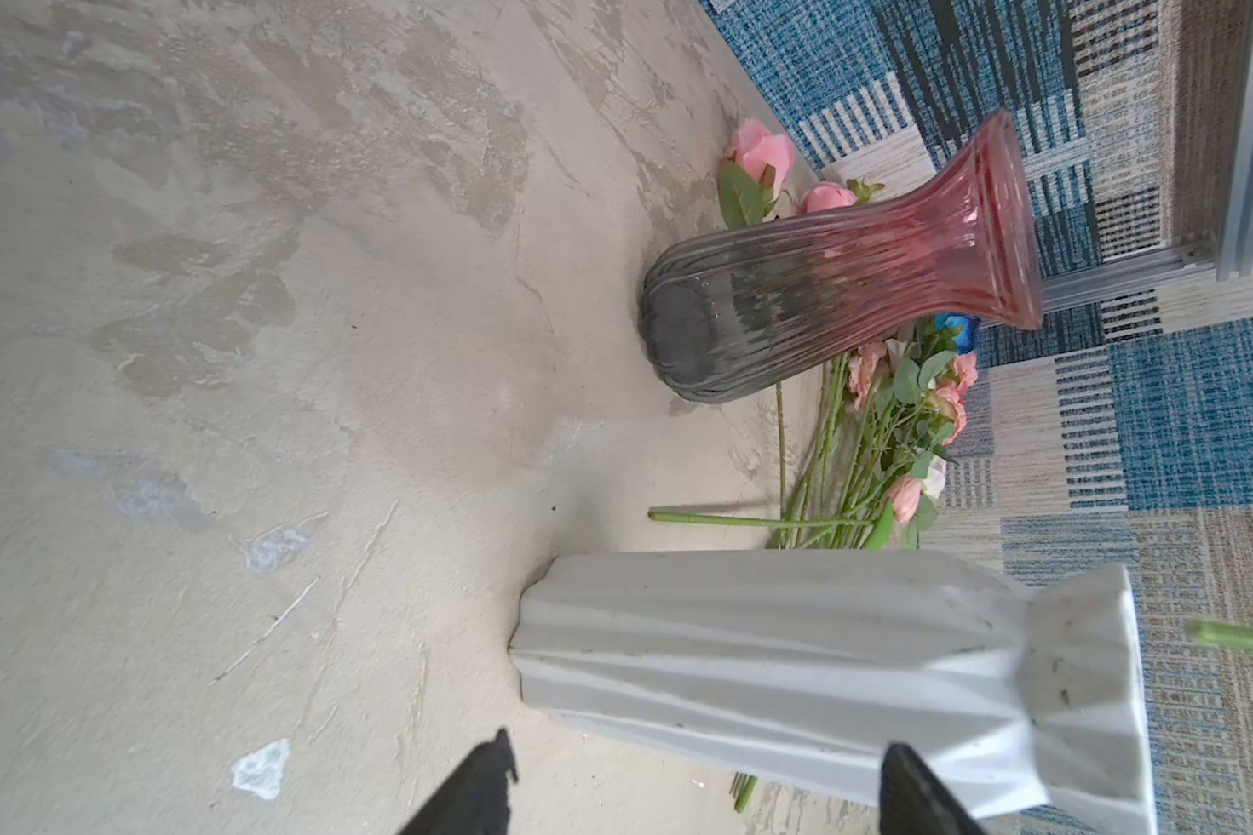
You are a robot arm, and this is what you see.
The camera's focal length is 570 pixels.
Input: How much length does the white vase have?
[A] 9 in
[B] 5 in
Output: A
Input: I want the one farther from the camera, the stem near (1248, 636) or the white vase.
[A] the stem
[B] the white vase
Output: A
